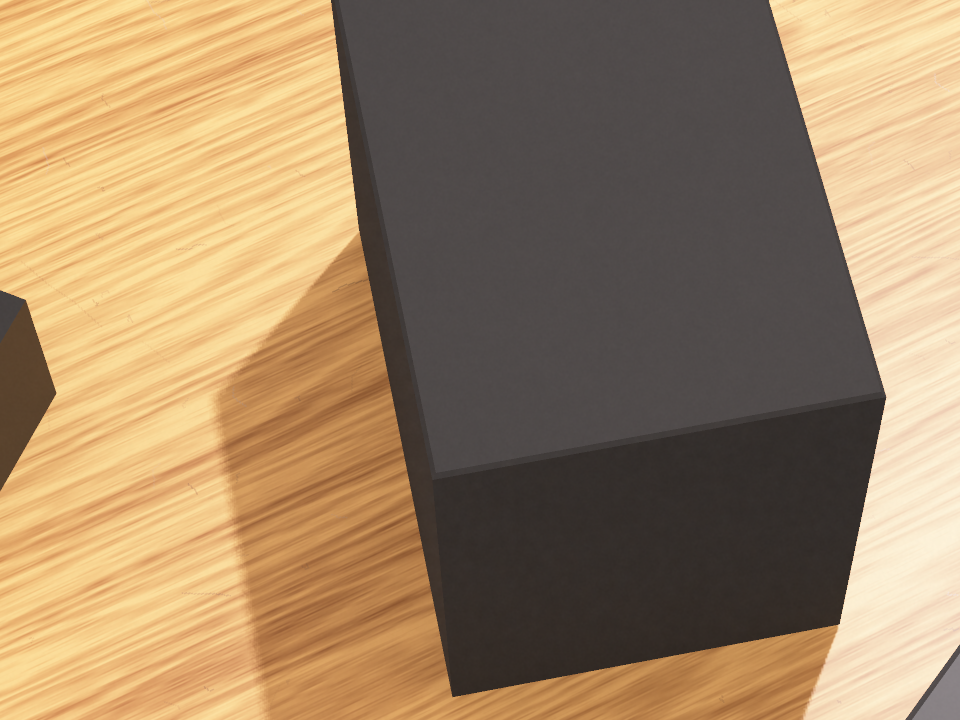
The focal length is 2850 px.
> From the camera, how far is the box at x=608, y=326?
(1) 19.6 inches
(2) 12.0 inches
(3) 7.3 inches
1
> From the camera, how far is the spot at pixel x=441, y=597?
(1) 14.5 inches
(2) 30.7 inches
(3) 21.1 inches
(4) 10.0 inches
3
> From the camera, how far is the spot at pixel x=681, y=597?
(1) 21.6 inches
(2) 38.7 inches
1
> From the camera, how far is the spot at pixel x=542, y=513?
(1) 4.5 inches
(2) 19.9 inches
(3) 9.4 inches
2
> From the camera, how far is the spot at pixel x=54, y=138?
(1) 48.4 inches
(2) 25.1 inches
2
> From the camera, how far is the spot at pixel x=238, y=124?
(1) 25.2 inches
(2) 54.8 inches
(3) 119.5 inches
1
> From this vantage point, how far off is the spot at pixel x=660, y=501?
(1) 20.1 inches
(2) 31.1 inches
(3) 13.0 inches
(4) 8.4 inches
1
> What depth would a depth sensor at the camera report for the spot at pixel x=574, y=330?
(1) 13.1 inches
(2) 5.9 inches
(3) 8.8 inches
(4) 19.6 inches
4
